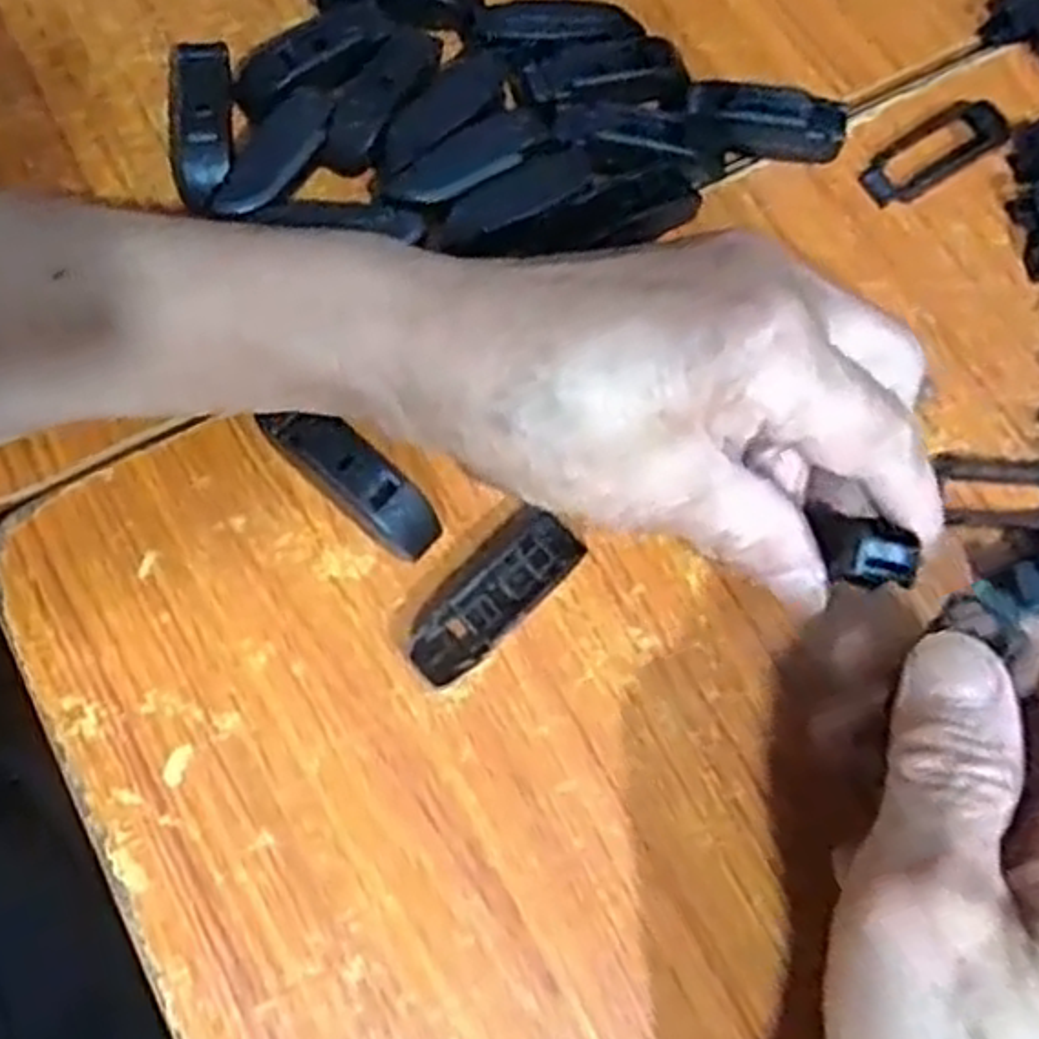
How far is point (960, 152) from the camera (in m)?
0.364
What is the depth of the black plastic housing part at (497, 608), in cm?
30.3
